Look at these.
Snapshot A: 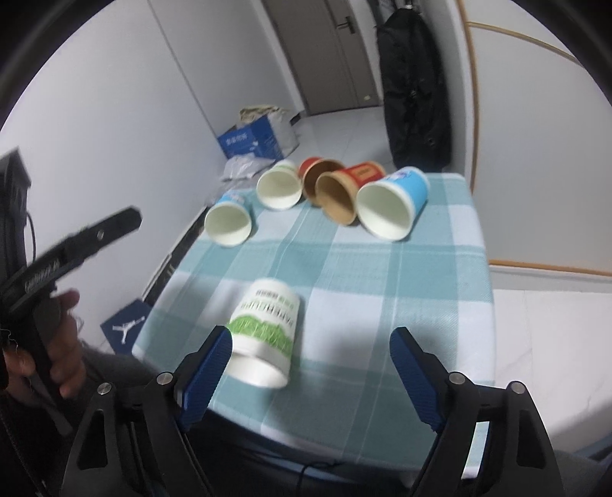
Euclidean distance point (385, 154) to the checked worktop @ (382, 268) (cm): 126.3
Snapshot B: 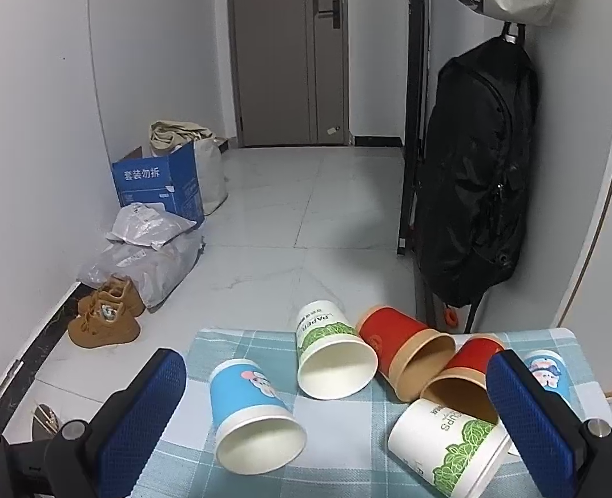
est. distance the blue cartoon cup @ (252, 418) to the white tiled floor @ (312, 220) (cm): 132.8
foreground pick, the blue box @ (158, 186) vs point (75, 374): point (75, 374)
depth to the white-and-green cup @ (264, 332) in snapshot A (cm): 16.7
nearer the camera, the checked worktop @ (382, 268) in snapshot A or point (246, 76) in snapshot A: checked worktop @ (382, 268) in snapshot A
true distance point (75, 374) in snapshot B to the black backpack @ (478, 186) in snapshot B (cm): 109.3
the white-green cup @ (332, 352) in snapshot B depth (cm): 30.5
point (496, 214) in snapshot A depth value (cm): 38.9
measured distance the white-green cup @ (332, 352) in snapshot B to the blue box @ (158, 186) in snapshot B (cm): 117.4
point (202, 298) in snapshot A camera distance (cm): 29.4
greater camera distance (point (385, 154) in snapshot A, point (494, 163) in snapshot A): point (385, 154) in snapshot A
